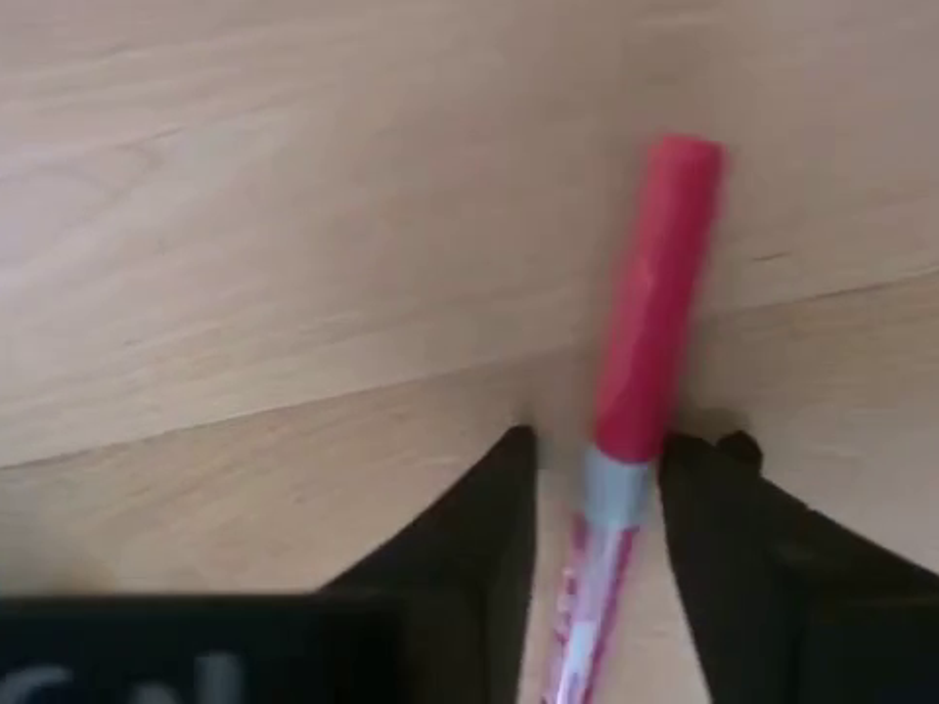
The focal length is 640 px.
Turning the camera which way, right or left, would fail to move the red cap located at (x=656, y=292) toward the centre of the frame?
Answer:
left
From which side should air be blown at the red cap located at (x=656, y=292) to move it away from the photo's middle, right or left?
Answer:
left
